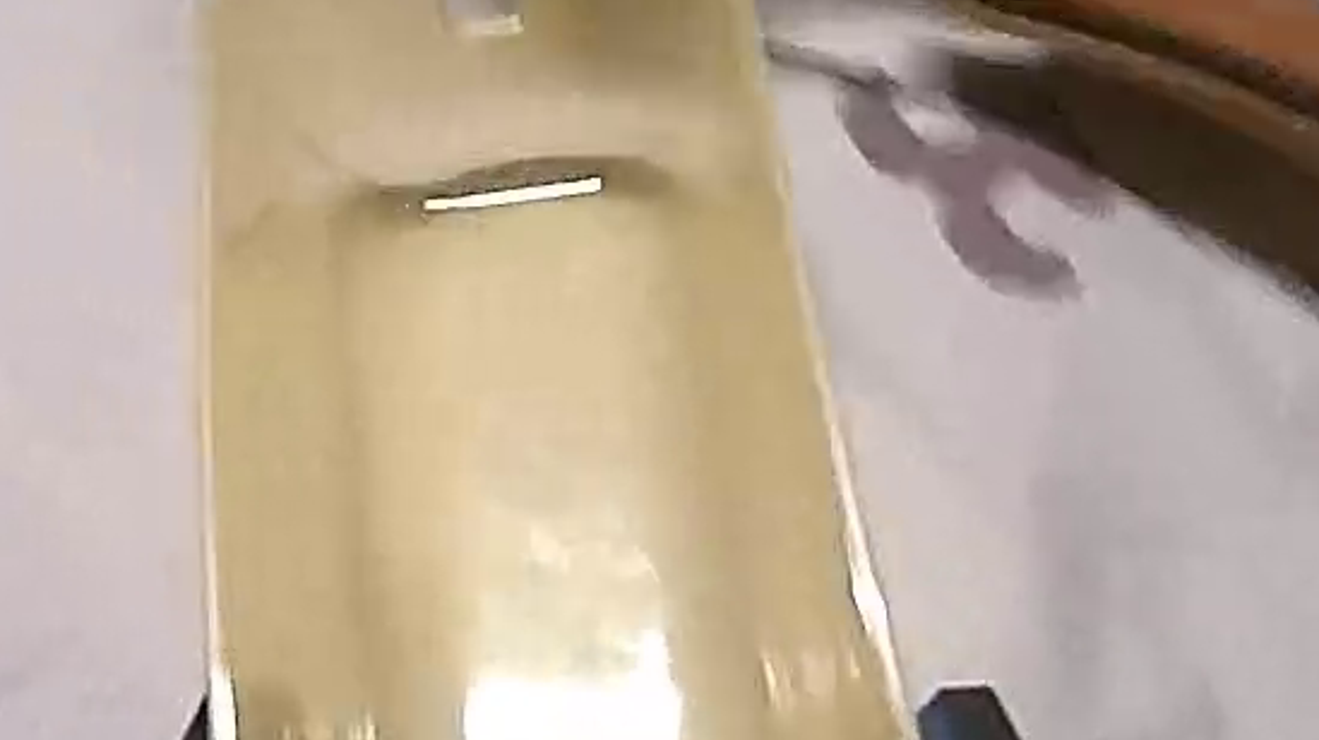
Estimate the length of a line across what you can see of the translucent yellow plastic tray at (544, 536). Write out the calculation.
Physical span ≈ 5.4 cm
Opposite edges: (209, 660), (868, 551)
Span in pixels = √((868 - 209)² + (660 - 551)²) = 668 px
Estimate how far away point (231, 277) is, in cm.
13.0
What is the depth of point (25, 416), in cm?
15.1
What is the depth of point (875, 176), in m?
0.172
